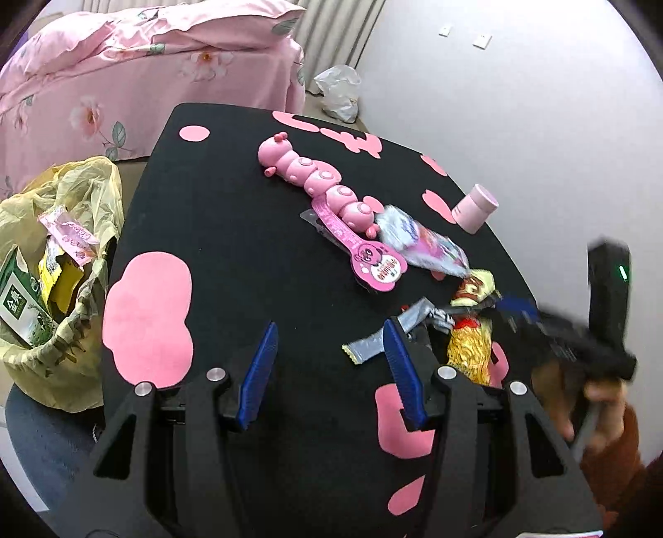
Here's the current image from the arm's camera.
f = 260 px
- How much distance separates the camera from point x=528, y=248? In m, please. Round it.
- Roughly 0.62 metres.
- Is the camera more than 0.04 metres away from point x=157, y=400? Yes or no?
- Yes.
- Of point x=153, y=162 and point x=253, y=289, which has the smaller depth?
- Point x=253, y=289.
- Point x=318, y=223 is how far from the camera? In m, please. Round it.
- Roughly 0.22 metres.
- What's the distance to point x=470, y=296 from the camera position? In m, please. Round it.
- Roughly 0.21 metres.
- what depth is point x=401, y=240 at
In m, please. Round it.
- Roughly 0.23 metres.
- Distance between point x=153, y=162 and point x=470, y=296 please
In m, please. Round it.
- Roughly 0.33 metres.
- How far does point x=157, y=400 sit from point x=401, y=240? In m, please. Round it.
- Roughly 0.22 metres.
